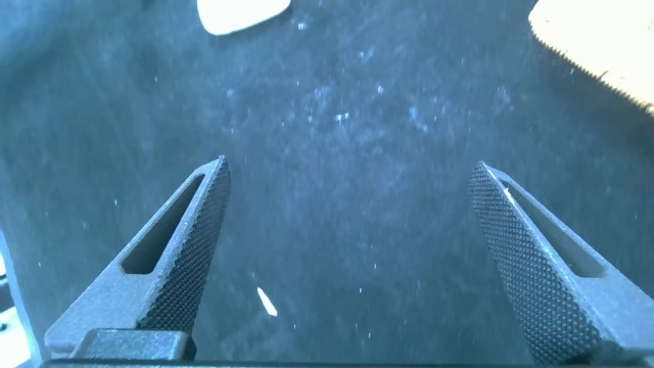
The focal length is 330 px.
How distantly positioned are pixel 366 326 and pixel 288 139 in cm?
15.0

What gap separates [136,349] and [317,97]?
235 millimetres

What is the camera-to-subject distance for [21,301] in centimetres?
29.5

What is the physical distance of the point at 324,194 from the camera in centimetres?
24.7

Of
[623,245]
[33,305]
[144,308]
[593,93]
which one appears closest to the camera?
[144,308]

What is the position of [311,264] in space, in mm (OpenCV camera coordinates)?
(-10, 54, 235)

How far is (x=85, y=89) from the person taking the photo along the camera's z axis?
34.2 centimetres

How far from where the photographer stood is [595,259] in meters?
0.084

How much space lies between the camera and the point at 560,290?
79 mm

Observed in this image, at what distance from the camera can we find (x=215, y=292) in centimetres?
24.6

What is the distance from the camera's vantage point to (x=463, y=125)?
0.772ft

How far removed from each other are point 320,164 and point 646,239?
0.675 ft

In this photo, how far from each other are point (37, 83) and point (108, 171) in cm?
16.7

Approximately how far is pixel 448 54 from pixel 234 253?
0.222 m

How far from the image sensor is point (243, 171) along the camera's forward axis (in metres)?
0.269

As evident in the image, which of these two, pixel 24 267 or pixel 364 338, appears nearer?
pixel 364 338

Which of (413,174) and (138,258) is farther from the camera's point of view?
(413,174)

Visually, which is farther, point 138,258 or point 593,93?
point 593,93

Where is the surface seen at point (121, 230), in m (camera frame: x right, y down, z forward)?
(-0.174, 0.037, 0.282)

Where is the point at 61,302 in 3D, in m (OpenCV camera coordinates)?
(-0.223, 0.097, 0.278)

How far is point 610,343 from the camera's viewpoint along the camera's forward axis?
6.6 cm

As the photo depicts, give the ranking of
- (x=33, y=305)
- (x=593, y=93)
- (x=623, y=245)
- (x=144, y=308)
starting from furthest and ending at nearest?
(x=33, y=305)
(x=593, y=93)
(x=623, y=245)
(x=144, y=308)

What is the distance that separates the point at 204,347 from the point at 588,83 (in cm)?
32.2
